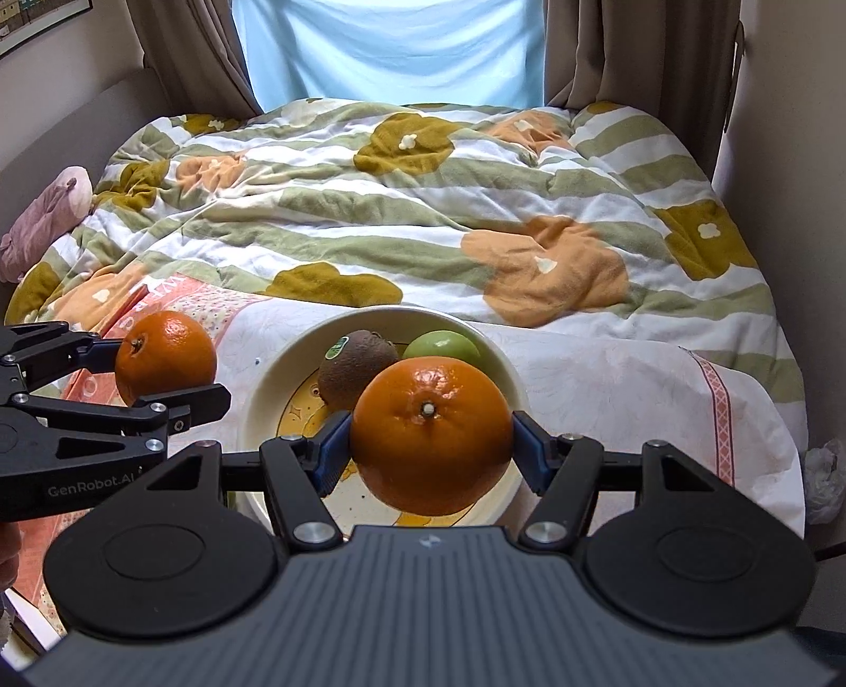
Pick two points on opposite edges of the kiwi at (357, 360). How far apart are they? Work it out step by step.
Real size ≈ 6.0 cm
Opposite edges: (322, 398), (381, 336)
Size in the image = √((381 - 322)² + (398 - 336)²) = 86 px
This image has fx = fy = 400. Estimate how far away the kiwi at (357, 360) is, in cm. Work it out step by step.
Depth = focal length × real size / size in the image = 400 × 6.0 / 86 = 27.9 cm
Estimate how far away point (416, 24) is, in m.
1.067
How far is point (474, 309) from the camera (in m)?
0.570
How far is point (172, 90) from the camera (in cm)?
114.9
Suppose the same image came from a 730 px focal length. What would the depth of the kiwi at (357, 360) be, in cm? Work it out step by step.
Depth = focal length × real size / size in the image = 730 × 6.0 / 86 = 50.9 cm
